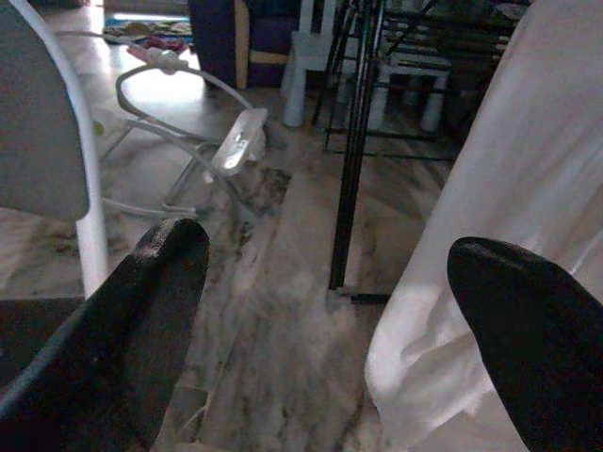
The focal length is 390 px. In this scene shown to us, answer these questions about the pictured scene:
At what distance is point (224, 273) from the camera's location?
3.048 feet

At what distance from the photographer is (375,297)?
0.88 meters

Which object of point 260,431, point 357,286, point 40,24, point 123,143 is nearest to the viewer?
point 40,24

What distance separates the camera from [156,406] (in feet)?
0.24

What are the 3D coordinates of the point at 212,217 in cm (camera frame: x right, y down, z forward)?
(-24.9, -2.3, 105.5)

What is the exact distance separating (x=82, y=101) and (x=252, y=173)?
0.94 meters

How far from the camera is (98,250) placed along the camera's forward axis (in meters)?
0.30

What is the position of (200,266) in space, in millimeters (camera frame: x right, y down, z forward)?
(-26, 10, 96)

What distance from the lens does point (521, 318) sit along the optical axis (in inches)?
2.93

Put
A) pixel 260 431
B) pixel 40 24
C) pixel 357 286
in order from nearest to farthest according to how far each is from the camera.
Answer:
pixel 40 24
pixel 260 431
pixel 357 286

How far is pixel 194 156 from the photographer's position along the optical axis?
92.2 centimetres

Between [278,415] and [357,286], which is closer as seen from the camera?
[278,415]

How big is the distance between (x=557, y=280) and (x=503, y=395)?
28 mm

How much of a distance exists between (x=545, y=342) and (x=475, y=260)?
27 mm

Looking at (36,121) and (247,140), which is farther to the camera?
(247,140)

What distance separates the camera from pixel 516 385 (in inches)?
3.01

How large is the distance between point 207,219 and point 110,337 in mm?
1016

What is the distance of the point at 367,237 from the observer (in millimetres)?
1083

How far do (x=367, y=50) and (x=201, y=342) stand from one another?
2.165 feet

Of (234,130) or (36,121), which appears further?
(234,130)

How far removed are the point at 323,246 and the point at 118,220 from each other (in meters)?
0.55

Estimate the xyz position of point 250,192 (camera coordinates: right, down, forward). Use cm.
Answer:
(-15.8, -9.9, 114.8)

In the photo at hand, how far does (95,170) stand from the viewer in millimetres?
284
